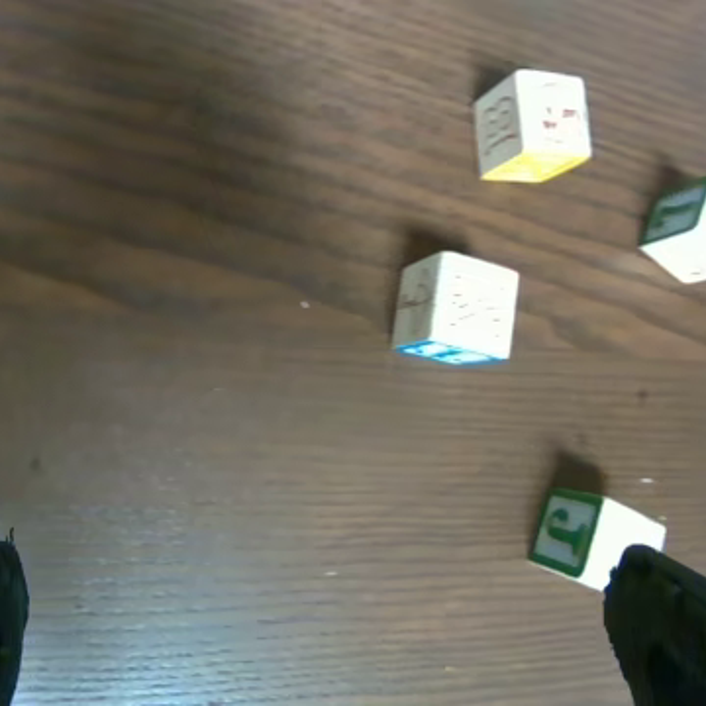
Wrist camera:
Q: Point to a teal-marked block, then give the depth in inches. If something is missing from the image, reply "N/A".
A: (455, 308), 8 inches
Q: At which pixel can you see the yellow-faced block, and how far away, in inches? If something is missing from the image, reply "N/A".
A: (534, 124), 9 inches
